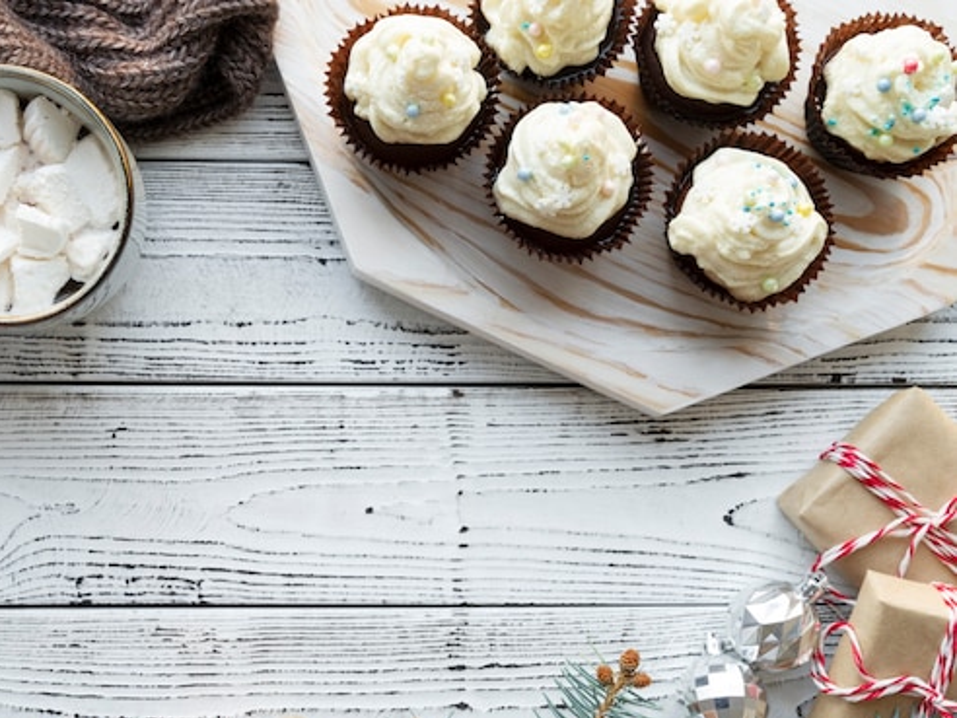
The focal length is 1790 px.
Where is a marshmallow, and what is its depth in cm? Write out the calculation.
Position in the image: (96, 181)
Edge pixels: (80, 141), (113, 224)
Size in the image = sqrt((113 - 80)**2 + (224 - 141)**2) = 89 px
True size ~ 3.4 cm
Depth = focal length * true size / size in the image = 1790 * 3.4 / 89 = 68.4 cm
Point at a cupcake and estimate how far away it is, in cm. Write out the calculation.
Position in the image: (749, 220)
Edge pixels: (718, 139), (780, 302)
Size in the image = sqrt((780 - 718)**2 + (302 - 139)**2) = 174 px
True size ~ 6.7 cm
Depth = focal length * true size / size in the image = 1790 * 6.7 / 174 = 68.9 cm
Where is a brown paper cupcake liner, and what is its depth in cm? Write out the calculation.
Position in the image: (792, 164)
Edge pixels: (742, 131), (765, 308)
Size in the image = sqrt((765 - 742)**2 + (308 - 131)**2) = 178 px
True size ~ 7.1 cm
Depth = focal length * true size / size in the image = 1790 * 7.1 / 178 = 71.4 cm
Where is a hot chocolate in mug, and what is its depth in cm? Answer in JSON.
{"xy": [4, 193], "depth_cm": 67.4}
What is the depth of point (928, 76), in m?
0.677
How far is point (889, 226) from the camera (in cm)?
72.2
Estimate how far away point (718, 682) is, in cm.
69.8
